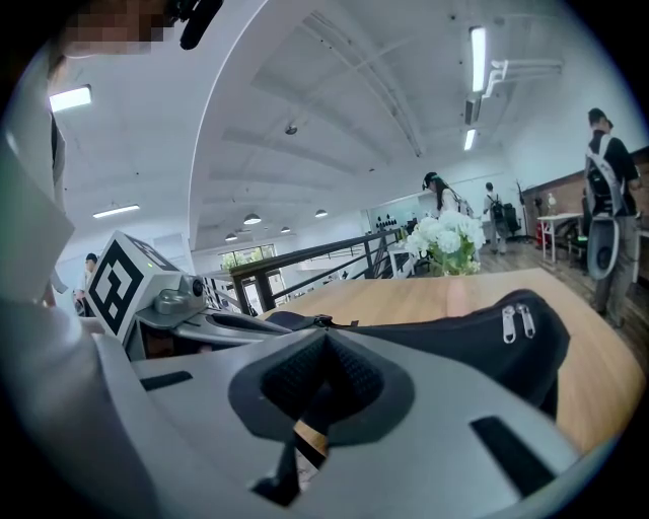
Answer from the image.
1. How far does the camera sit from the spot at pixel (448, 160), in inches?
148.8 inches
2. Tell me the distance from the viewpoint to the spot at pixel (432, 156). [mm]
4096 millimetres
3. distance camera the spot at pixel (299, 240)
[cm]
642.1 centimetres
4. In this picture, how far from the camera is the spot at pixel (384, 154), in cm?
445.4 centimetres
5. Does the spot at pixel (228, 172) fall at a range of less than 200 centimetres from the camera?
no
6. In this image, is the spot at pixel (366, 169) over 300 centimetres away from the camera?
yes
